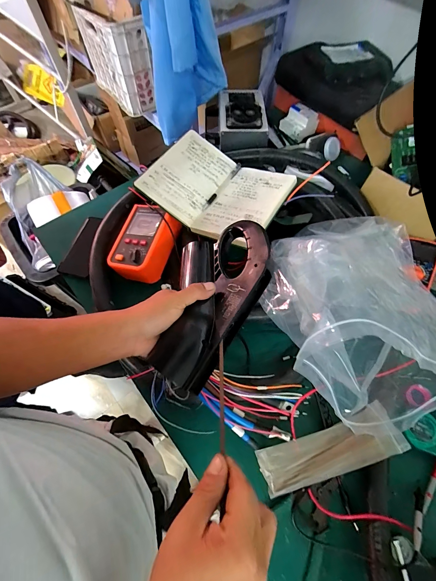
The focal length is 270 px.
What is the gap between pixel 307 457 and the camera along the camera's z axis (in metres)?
0.421

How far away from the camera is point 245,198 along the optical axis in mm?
561

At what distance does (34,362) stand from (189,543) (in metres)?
0.232

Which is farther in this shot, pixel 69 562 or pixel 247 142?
pixel 247 142

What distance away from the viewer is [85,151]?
124.8 cm

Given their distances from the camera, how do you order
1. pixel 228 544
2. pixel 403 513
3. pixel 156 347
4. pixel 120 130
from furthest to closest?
pixel 120 130
pixel 403 513
pixel 156 347
pixel 228 544

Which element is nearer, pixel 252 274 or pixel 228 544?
pixel 228 544

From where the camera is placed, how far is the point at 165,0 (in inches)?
21.27

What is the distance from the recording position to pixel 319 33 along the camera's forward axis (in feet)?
2.787

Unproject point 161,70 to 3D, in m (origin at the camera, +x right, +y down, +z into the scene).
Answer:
(-0.142, -0.555, 0.675)

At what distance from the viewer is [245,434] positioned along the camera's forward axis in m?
0.427

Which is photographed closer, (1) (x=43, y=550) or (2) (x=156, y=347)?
(1) (x=43, y=550)

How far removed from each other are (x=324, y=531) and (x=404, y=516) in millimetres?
123

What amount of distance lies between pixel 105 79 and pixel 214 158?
2.586 ft

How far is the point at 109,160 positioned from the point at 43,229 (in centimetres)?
69.1

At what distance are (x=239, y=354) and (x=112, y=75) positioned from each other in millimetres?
1080

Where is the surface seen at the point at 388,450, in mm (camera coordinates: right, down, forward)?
(257, 241, 404)

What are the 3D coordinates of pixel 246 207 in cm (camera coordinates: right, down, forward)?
(5.8, -16.8, 54.2)

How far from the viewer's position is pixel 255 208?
0.533 meters

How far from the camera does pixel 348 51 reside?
27.40 inches

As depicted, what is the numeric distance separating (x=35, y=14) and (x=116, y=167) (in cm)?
58.7

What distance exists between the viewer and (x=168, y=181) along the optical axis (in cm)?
56.2

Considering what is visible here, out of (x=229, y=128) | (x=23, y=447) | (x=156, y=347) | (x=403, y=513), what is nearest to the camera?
(x=23, y=447)
